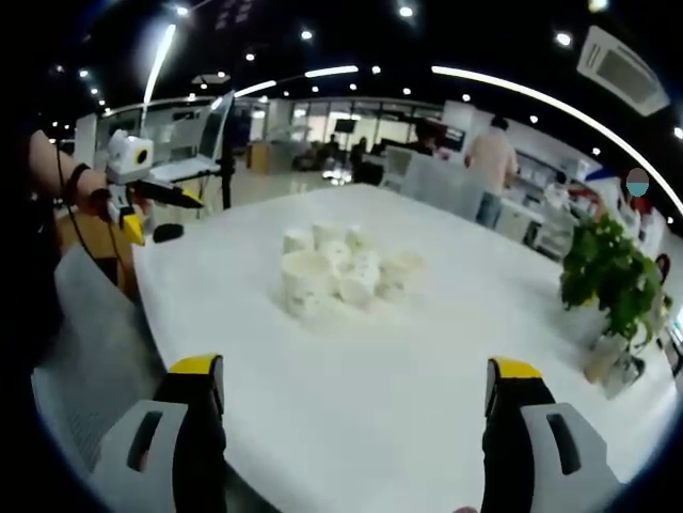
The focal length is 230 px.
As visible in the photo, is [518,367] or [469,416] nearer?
[518,367]

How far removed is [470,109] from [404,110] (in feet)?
5.373

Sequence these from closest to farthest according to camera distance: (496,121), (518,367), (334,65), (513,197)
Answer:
(518,367) → (496,121) → (334,65) → (513,197)

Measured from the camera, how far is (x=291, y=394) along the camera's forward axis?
222 millimetres

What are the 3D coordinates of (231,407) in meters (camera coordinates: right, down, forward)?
(-0.136, 0.164, 0.186)

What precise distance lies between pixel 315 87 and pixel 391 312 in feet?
21.361

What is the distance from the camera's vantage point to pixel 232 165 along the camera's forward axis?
716mm

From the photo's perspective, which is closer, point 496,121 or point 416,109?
point 496,121

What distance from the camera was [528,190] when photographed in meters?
3.475

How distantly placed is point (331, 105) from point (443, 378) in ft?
21.020

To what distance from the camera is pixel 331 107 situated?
16.454ft

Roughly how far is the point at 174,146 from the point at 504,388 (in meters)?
6.307

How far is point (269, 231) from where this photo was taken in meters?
0.574

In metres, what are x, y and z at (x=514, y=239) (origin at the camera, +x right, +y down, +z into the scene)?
(1.949, -0.242, 2.214)

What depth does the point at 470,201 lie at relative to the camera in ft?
3.369

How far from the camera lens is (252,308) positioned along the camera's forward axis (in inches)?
12.98

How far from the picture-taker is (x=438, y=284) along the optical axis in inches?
18.73
